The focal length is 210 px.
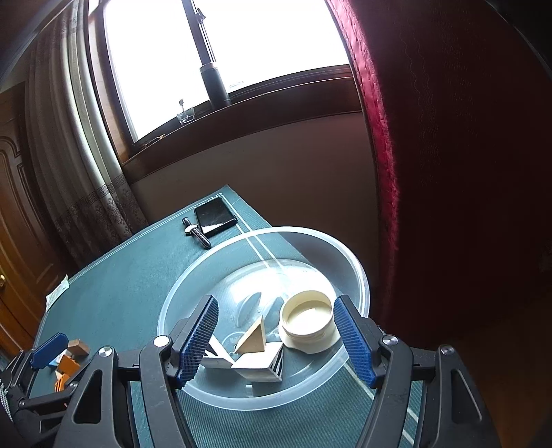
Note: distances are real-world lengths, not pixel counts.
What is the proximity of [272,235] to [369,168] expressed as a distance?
1.579 ft

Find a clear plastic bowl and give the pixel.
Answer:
(348, 255)

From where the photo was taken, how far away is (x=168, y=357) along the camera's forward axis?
0.067 m

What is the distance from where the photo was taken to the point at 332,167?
0.627 metres

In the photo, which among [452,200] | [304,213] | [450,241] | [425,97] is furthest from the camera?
[304,213]

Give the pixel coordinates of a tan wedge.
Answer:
(253,335)

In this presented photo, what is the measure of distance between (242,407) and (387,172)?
1.550 ft

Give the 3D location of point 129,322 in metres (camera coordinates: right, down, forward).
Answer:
(-0.232, 0.124, 0.258)

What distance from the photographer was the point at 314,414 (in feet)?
0.414

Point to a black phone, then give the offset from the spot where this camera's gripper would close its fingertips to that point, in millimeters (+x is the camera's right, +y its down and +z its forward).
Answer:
(214, 217), offset (-134, -91, 305)

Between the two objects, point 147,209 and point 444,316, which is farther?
point 147,209

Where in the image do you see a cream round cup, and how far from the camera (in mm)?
(307, 324), 183 mm

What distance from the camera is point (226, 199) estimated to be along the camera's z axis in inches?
20.44

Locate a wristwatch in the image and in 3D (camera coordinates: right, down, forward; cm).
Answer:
(196, 233), at (-15.3, -1.7, 38.3)

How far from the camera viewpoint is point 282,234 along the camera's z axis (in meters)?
0.288

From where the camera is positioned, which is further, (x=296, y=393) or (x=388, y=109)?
(x=388, y=109)

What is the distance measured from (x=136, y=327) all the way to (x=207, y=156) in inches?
24.15

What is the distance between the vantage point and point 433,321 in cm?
51.1

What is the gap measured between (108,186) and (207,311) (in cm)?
99.9

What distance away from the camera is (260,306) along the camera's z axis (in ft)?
0.757

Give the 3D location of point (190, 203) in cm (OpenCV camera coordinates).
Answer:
(-35.4, -16.3, 81.2)

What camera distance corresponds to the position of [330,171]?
63.7cm
